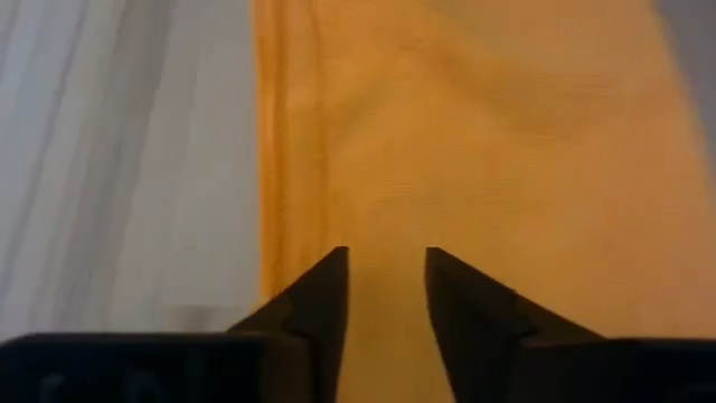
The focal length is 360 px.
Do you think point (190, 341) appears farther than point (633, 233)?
No

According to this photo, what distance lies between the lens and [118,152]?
148 mm

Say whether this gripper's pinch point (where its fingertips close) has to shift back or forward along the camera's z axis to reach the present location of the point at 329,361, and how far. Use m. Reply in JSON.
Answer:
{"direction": "back", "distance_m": 0.037}

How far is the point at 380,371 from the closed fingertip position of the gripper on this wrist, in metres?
0.036

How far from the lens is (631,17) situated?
13.9 centimetres

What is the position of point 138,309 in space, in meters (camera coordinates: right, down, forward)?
(-0.082, 0.038, 0.132)

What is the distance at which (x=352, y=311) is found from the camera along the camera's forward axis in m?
0.123

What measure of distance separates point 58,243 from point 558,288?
18.6 cm

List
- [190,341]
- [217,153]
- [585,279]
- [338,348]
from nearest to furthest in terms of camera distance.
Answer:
[190,341] < [338,348] < [585,279] < [217,153]

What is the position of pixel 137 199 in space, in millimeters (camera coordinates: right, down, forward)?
(-88, -2, 142)

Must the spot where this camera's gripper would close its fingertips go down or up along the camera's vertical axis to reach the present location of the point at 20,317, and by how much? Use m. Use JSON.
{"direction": "down", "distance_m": 0.023}

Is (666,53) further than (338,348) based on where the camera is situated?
Yes

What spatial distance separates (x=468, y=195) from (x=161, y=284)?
0.117m

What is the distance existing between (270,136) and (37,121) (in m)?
0.106

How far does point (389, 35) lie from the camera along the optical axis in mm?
147

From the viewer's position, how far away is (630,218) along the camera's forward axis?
0.122 m

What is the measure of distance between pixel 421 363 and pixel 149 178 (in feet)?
0.406

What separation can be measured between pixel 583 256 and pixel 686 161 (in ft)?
0.166

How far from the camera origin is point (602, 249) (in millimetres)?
121

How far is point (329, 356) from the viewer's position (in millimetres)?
72

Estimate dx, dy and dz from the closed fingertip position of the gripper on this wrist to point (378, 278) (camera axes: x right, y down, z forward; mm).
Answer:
(-4, 6, 15)

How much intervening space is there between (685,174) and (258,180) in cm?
15.2

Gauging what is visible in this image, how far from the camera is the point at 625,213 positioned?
123 mm

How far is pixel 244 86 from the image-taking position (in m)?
0.149

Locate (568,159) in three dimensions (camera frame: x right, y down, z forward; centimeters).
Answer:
(7.4, -1.6, 12.9)

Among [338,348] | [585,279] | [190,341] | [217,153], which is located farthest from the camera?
[217,153]

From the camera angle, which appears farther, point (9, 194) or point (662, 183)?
point (9, 194)
